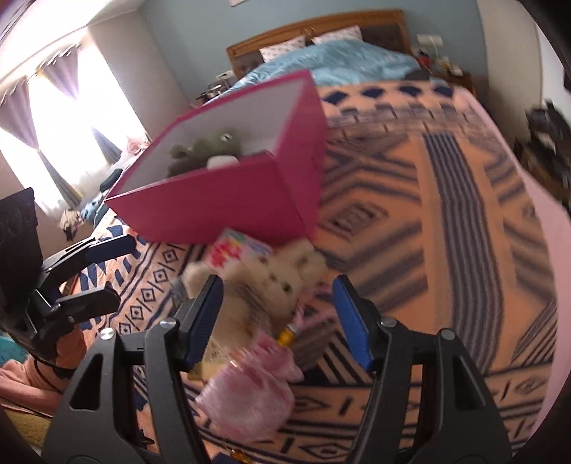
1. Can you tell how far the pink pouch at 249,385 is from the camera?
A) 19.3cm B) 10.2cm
B
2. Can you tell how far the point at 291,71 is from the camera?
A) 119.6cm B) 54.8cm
A
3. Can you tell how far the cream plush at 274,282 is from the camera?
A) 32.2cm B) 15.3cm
B
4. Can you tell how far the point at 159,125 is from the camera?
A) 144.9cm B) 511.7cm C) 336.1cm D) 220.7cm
D
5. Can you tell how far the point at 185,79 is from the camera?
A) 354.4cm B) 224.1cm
B
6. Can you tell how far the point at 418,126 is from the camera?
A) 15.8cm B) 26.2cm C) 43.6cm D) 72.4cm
B
